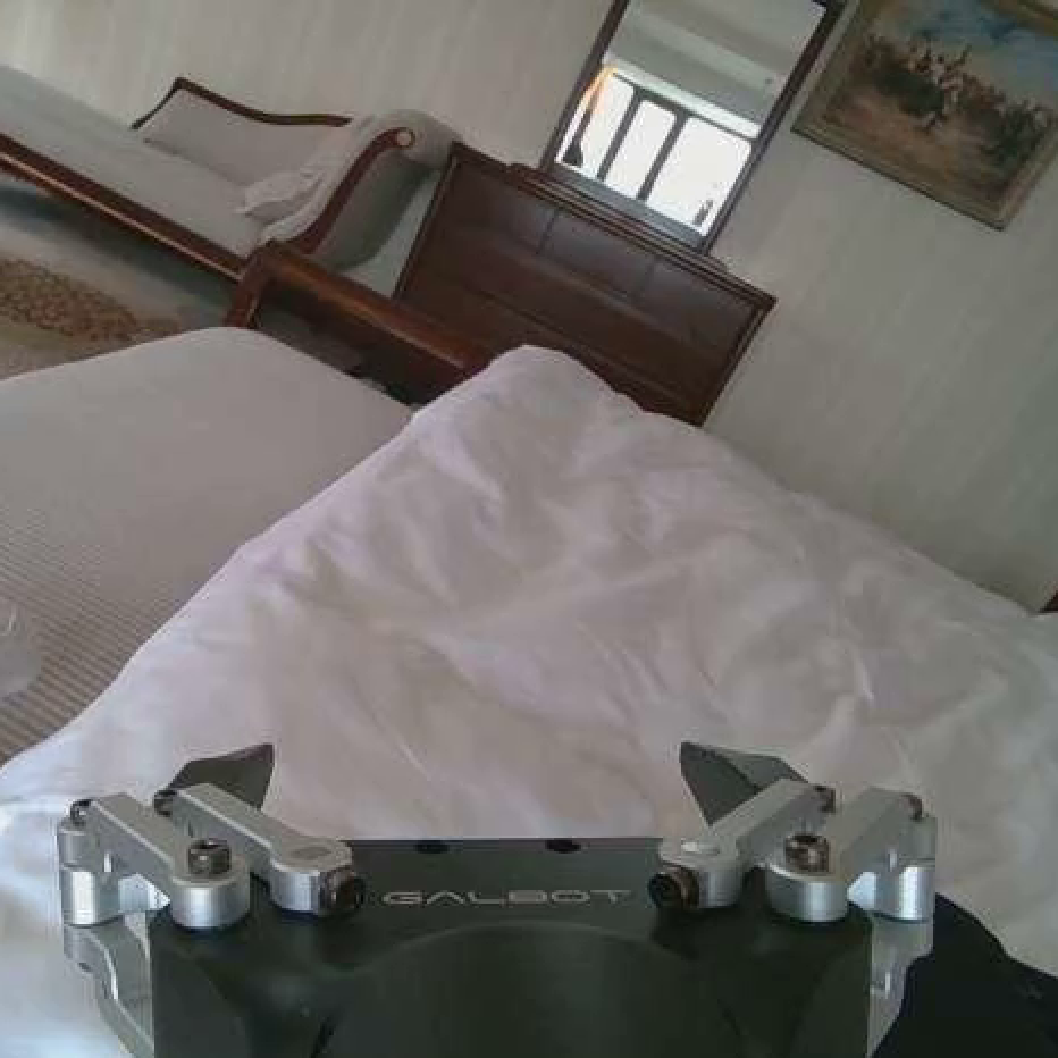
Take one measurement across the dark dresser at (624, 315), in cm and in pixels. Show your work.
Actual span ≈ 110.2 cm
Edge pixels: (429, 218), (732, 369)
Span in the image = √((732 - 429)² + (369 - 218)²) = 339 px
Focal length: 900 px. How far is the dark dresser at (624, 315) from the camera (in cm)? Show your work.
Distance from the camera = focal length × actual span / span in the image = 900 × 110.2 / 339 = 292.6 cm
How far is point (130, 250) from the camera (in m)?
3.302
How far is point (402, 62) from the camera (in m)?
3.192
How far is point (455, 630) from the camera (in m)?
0.541
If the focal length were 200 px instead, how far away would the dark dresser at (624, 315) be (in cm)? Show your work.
Distance from the camera = focal length × actual span / span in the image = 200 × 110.2 / 339 = 65.0 cm
